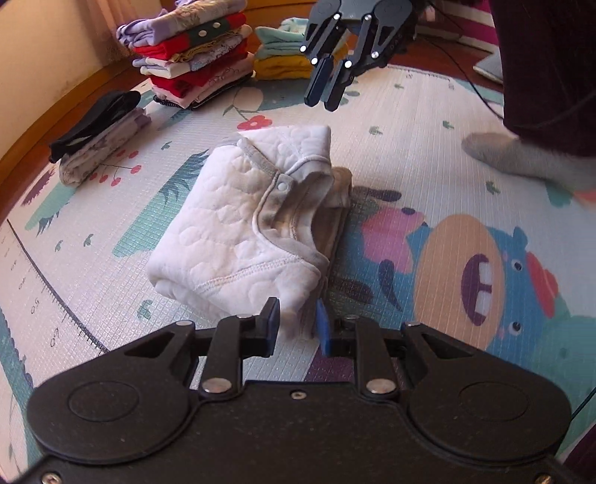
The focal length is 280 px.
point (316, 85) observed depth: 8.8 inches
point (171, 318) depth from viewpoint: 9.4 inches
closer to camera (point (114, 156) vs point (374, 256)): point (374, 256)
